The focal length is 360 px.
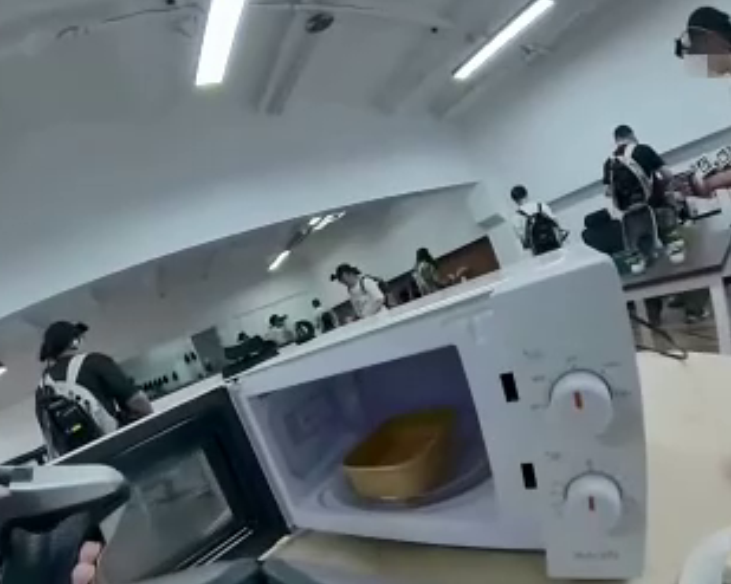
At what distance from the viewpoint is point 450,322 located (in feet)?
0.941

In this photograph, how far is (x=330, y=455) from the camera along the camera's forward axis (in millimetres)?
526

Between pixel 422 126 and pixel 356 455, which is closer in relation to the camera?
pixel 356 455

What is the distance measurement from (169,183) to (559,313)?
3359mm

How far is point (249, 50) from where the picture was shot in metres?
2.881

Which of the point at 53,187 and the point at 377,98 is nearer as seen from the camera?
the point at 53,187

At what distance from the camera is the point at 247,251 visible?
14.797ft

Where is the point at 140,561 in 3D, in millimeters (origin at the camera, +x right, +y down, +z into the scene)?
(-240, 296, 270)

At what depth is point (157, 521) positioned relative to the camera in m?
0.305

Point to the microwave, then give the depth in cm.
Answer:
(460, 426), 44.8 cm

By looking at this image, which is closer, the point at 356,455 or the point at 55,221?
the point at 356,455

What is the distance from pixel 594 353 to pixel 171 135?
3.662 metres

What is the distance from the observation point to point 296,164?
11.925 ft

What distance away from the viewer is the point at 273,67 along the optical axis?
309.4 centimetres

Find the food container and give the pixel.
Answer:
(405,455)

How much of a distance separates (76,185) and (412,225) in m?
4.361

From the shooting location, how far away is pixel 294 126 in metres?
3.732

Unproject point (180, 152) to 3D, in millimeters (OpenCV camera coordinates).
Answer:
(-1597, -1357, 2994)

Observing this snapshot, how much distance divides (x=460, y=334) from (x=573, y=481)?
13.5 cm
